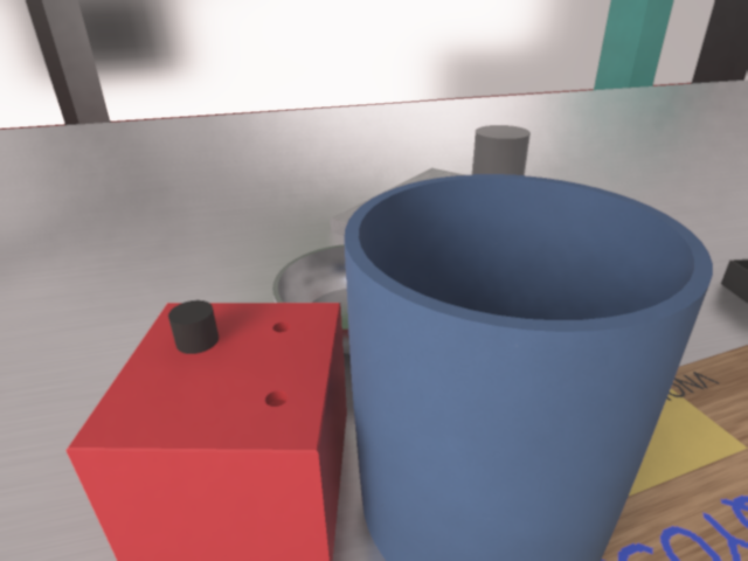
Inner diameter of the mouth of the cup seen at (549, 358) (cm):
8
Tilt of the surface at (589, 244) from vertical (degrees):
0
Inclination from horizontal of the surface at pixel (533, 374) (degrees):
90
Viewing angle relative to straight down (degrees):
60
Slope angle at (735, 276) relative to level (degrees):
90
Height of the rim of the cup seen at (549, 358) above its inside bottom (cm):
9
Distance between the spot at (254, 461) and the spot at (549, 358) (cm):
8
